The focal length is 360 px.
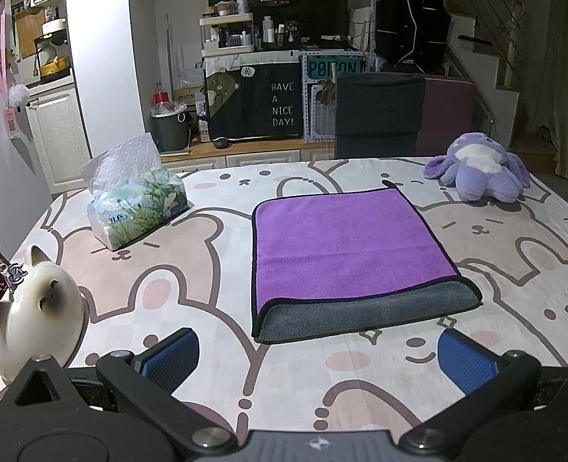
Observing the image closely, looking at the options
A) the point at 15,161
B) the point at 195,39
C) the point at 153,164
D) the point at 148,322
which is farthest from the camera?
the point at 195,39

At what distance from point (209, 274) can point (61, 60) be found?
229.8 centimetres

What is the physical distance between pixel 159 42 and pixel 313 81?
3.848 ft

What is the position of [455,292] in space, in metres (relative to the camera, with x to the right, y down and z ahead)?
(0.225, 0.080, 0.437)

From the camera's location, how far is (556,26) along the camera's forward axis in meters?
2.067

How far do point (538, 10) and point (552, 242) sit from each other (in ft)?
9.504

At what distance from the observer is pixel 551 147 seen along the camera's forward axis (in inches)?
97.85

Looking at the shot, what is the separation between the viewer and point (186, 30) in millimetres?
2248

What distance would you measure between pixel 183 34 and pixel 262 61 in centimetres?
70.1

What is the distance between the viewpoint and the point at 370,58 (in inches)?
80.08

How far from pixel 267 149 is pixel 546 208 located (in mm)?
1892

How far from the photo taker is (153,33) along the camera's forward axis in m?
2.159

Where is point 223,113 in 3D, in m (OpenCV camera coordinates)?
(-0.407, -0.771, 2.278)

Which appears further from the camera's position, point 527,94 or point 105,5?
point 527,94

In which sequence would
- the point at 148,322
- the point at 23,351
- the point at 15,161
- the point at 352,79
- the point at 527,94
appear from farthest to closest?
the point at 527,94 → the point at 352,79 → the point at 15,161 → the point at 148,322 → the point at 23,351

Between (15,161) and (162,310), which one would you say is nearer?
(162,310)

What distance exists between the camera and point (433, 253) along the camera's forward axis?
530 millimetres

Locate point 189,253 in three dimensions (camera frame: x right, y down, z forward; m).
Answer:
(-0.151, 0.035, 0.569)

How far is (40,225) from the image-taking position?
67.8 centimetres

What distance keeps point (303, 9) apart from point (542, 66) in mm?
2099

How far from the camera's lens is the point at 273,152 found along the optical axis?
233.1 centimetres

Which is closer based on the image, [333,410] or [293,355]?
[333,410]

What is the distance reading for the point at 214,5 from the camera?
1975mm
